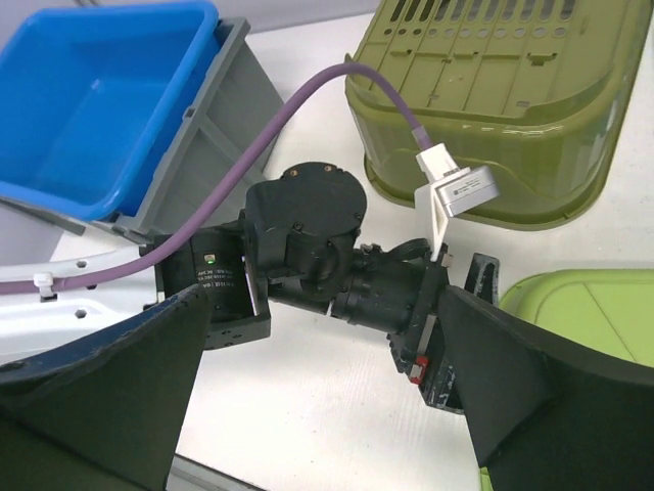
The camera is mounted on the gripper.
1. distance from camera to point (366,43)?
1: 41.1cm 2: 106.9cm 3: 66.2cm
1
2. distance from camera to point (95,380)?
1: 3.8cm 2: 7.7cm
2
3. distance from camera to point (152,28)?
1: 152.6cm 2: 252.6cm 3: 92.1cm 4: 55.7cm
4
